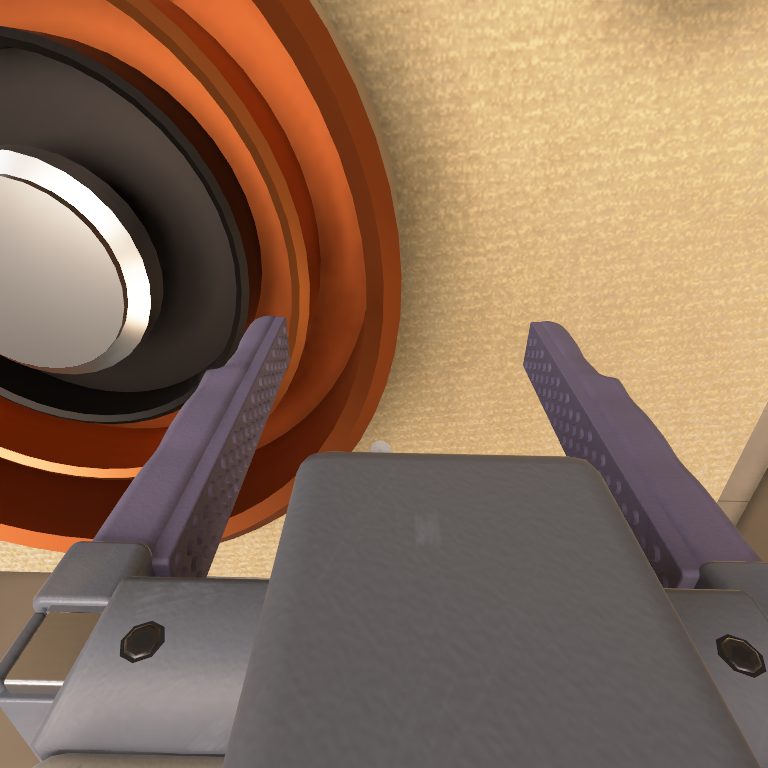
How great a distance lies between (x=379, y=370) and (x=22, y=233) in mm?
154

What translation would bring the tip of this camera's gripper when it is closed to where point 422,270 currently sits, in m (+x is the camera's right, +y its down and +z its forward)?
(0.013, -0.046, 0.095)

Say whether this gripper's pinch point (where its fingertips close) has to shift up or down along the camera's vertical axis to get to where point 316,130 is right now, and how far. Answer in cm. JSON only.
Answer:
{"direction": "up", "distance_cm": 9.8}

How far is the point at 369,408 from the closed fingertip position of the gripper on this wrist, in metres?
0.062

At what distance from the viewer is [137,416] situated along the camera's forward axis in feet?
0.878

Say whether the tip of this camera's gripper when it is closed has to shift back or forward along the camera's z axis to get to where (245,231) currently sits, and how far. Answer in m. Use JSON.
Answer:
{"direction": "forward", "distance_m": 0.056}

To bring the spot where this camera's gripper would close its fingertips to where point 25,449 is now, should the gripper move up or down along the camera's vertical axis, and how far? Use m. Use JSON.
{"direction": "down", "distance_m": 0.051}

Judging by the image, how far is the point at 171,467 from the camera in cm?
9.6

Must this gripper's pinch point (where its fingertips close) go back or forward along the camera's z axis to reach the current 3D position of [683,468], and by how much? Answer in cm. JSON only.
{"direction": "back", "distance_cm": 6.9}

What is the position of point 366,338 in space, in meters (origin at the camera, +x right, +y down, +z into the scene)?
(-0.007, -0.019, 0.206)

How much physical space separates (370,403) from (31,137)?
0.193m

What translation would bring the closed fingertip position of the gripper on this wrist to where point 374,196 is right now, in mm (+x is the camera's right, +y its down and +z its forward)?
(-11, -52, 6)

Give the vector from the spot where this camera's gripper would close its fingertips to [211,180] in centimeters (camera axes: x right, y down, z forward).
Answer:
(-8.0, -7.0, 3.7)

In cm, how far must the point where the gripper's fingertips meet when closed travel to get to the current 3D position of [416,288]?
10.8

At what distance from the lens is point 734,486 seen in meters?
1.325

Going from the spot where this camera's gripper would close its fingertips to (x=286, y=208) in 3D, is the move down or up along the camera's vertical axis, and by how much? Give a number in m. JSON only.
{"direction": "up", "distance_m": 0.056}

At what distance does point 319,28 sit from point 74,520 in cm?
27.9

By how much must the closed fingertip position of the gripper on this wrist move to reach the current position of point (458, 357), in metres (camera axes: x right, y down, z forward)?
(0.036, -0.001, 0.122)

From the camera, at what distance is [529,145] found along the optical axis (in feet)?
0.758

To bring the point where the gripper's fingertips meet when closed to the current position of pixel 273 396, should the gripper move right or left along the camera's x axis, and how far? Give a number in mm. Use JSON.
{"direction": "left", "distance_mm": 41}
